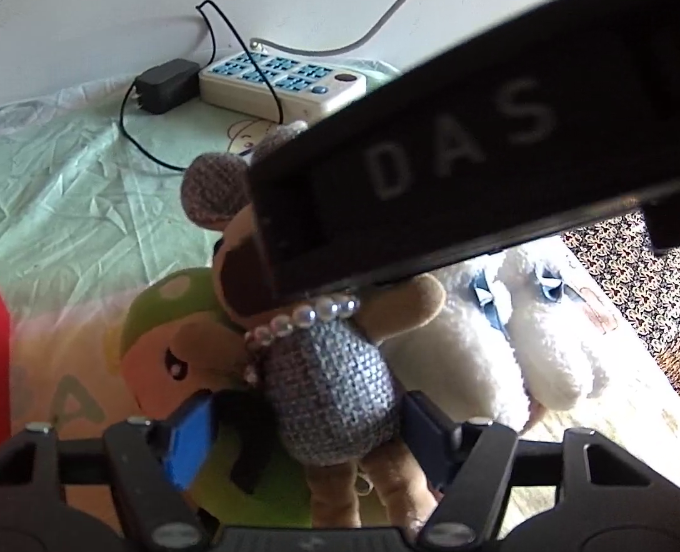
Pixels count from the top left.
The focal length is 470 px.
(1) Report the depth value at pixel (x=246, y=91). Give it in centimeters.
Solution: Its depth is about 42.0 centimeters.
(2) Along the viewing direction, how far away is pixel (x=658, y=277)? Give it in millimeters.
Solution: Around 540 millimeters.
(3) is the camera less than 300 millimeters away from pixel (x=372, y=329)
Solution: yes
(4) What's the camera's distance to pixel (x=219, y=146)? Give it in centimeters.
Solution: Around 39.4 centimeters.
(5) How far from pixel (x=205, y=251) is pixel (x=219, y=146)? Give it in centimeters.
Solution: Roughly 13.6 centimeters in a straight line.
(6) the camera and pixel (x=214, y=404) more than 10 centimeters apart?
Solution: yes
